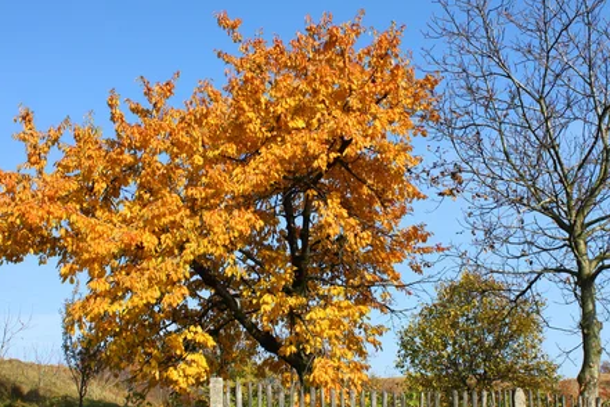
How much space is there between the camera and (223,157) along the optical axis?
1426 centimetres

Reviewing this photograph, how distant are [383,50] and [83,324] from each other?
8.55 metres

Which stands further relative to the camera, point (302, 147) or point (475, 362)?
point (475, 362)

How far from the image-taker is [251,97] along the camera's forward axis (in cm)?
1436

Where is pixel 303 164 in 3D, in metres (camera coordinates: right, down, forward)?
(-0.03, -0.84, 14.40)

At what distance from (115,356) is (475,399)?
703cm

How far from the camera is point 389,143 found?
13415mm

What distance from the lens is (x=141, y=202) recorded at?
1373 centimetres

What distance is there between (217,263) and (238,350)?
8.27 feet

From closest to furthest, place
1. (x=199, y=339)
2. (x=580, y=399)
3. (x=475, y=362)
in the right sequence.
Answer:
(x=580, y=399) < (x=199, y=339) < (x=475, y=362)

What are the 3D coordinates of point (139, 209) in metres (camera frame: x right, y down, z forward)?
(-3.28, 0.13, 13.34)

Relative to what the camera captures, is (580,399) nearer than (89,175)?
Yes

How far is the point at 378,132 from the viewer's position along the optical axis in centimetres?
1321

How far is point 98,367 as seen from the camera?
657 inches

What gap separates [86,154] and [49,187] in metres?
1.21

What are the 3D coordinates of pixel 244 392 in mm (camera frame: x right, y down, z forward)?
(-1086, 3368, 11838)

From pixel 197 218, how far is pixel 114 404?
9.57 meters

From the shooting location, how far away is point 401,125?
13910 millimetres

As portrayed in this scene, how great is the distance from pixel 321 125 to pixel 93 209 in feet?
16.4

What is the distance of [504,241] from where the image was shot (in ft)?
40.4

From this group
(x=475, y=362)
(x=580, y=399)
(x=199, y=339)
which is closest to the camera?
(x=580, y=399)

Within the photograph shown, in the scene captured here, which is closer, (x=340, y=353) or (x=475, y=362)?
(x=340, y=353)

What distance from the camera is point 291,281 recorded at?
14142 mm
